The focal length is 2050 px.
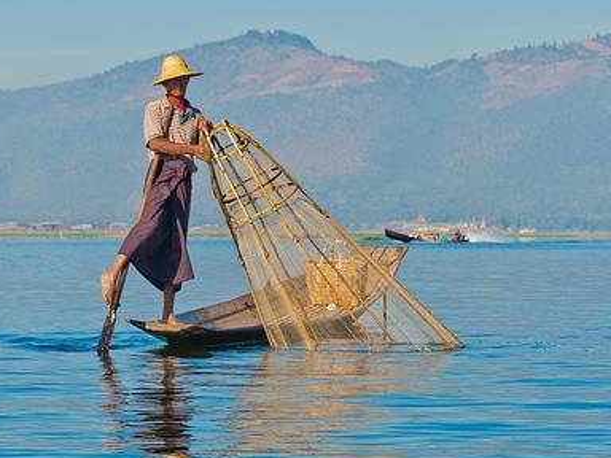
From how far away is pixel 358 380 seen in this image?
21.8 metres

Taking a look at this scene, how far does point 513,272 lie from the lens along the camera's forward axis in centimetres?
7940

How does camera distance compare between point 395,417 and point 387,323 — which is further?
point 387,323

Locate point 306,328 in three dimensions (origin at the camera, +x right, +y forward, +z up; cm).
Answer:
(1, 2659, -129)

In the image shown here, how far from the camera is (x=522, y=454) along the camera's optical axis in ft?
51.4

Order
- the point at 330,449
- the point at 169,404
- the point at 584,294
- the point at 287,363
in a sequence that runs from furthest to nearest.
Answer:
the point at 584,294 > the point at 287,363 > the point at 169,404 > the point at 330,449

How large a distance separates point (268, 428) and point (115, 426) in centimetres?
131

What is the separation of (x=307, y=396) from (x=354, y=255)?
287 inches

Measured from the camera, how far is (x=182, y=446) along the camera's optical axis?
52.7 ft

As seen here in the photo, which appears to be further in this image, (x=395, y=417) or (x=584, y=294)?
(x=584, y=294)

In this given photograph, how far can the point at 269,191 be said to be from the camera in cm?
2615

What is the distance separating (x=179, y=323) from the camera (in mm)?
25457

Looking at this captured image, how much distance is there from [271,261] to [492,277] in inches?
1795

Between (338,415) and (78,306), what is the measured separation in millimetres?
26781

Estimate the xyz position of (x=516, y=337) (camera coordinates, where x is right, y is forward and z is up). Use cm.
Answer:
(319, 3099, -165)

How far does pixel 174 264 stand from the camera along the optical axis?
25.1 meters

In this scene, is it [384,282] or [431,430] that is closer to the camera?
[431,430]

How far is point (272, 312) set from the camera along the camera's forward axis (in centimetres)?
2668

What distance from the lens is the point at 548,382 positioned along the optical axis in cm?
2237

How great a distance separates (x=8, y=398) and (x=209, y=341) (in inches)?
236

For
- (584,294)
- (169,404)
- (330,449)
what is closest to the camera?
(330,449)

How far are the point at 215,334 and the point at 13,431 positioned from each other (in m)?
8.89

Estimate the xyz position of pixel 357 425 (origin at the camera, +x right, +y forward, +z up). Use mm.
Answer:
(442, 17524, -1680)
